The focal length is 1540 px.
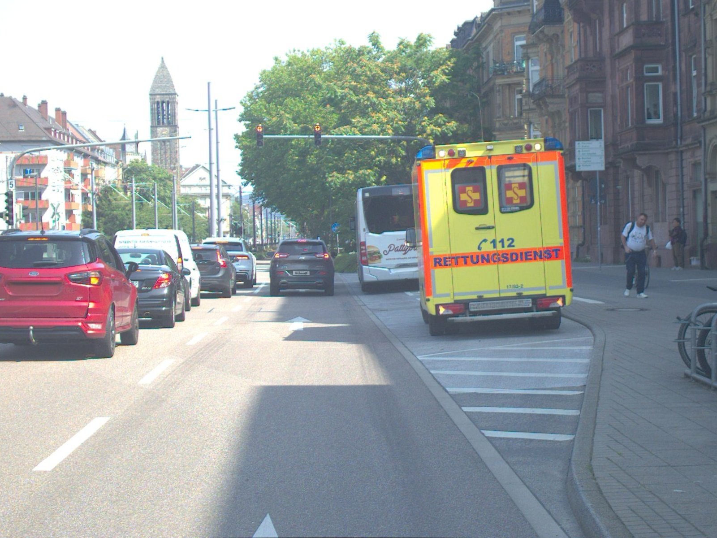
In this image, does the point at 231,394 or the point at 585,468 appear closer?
the point at 585,468

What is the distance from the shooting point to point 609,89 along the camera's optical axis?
6514cm

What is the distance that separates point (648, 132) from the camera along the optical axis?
54.3 metres

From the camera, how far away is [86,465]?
10.3m

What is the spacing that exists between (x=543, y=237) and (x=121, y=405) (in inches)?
370

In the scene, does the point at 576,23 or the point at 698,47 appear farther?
the point at 576,23

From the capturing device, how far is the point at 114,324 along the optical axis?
60.9 ft

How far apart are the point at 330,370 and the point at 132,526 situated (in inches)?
358

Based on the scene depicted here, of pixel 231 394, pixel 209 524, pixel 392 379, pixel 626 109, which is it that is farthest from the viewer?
pixel 626 109

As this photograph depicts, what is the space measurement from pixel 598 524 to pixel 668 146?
47479 mm

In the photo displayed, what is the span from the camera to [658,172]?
5693cm

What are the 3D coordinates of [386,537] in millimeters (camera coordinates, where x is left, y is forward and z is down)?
(-143, 7874, 1364)

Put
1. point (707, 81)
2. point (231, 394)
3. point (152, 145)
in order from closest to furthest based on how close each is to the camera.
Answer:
point (231, 394)
point (707, 81)
point (152, 145)

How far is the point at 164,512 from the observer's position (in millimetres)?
8663

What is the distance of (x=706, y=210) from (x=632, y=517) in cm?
4589

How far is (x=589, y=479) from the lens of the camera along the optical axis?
29.4 ft

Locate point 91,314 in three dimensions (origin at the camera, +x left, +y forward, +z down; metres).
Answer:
(3.25, 18.60, 0.55)

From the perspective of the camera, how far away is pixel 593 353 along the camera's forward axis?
1800 cm

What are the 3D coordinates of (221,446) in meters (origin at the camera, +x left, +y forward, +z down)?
(1.01, 11.30, 1.30)

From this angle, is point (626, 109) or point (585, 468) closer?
point (585, 468)

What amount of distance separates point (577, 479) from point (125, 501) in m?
2.82

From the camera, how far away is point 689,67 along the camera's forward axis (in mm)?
53210

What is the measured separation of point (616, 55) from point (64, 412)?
54.3 m
